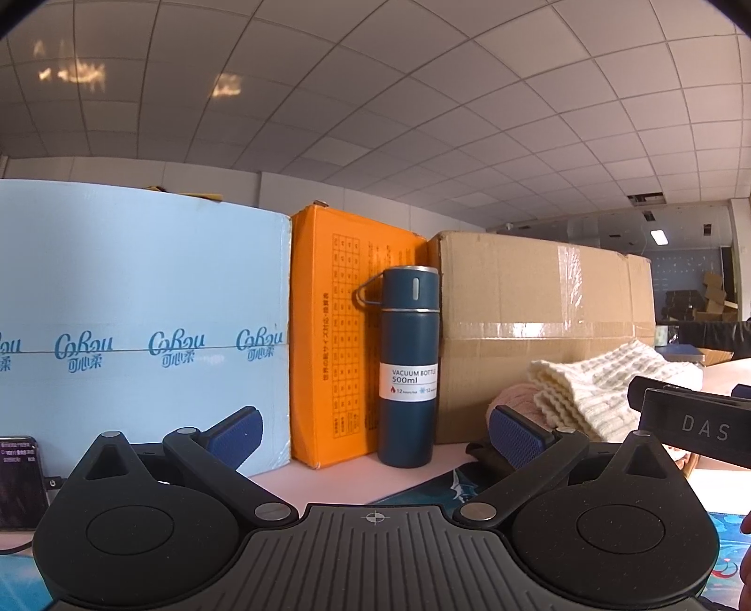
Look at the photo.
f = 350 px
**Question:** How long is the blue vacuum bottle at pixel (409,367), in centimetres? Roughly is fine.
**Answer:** My estimate is 21 centimetres.

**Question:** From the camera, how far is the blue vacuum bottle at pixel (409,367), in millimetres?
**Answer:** Roughly 352 millimetres.

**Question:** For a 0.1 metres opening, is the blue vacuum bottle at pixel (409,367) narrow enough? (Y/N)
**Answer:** Y

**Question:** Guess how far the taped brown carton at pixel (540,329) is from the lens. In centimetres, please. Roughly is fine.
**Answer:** Somewhere near 43 centimetres.

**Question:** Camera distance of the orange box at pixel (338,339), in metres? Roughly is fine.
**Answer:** About 0.37 metres.

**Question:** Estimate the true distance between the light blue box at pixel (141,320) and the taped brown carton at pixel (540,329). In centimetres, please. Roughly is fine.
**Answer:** It's about 45 centimetres.

